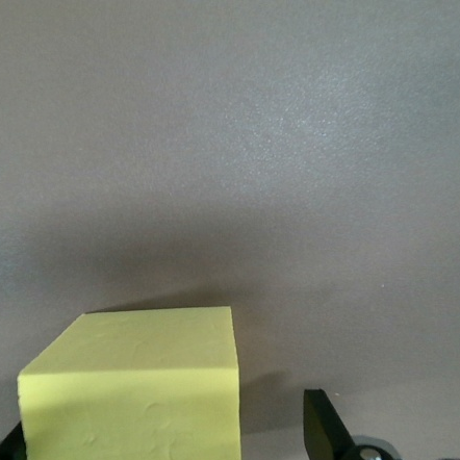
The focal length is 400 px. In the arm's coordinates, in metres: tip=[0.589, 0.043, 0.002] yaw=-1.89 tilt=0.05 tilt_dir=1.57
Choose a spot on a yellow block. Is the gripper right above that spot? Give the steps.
Yellow block: at (137, 417)
Spot straight below the gripper: (185, 398)
Gap right in the picture ≈ -0.007 m
Gap up in the picture ≈ 0.023 m, after correcting for the viewing angle (in raw pixels, the point is below the landing spot)
Picture right, in the arm's axes = (cos(yaw), sin(yaw)) = (cos(-1.89), sin(-1.89)) = (-0.314, -0.949)
Picture up, in the arm's axes = (-sin(yaw), cos(yaw)) = (0.949, -0.314)
Move = gap right × picture right + gap up × picture up = -0.007 × (-0.314, -0.949) + 0.023 × (0.949, -0.314) = (0.024, -0.001) m
Target = tip + move = (0.589, 0.043) + (0.024, -0.001) = (0.613, 0.042) m
Length of the move = √(0.024² + (-0.001)²) = 0.024 m
Lined up (within 0.02 m)? 0.024 ≥ 0.02, so no
